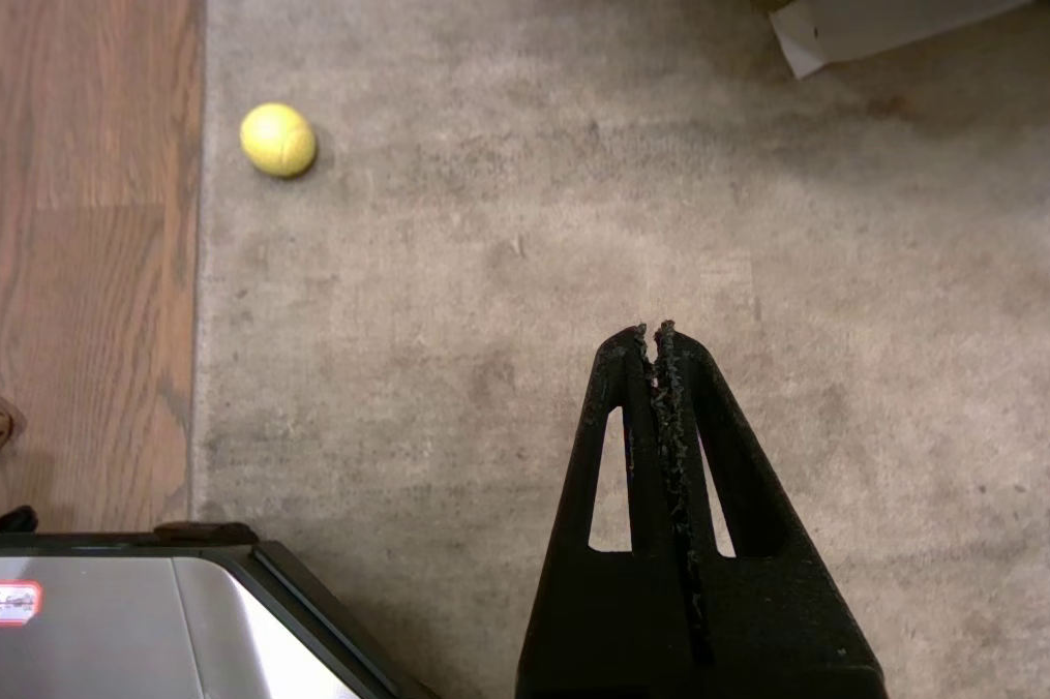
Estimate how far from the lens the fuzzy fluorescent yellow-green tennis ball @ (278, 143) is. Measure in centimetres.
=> 61.7 cm.
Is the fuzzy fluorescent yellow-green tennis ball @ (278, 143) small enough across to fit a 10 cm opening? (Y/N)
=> Y.
